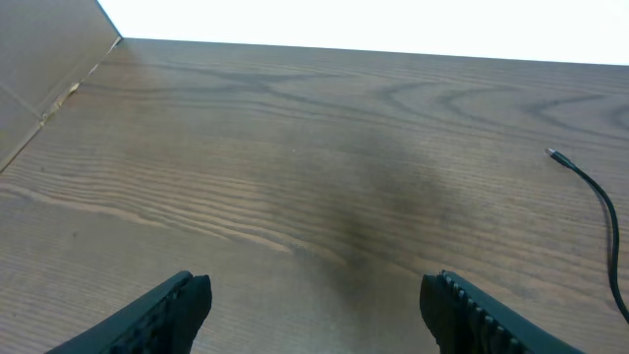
Is the gap between the fingertips and the wooden side board seen at (315, 175) smaller than 200 mm?
No
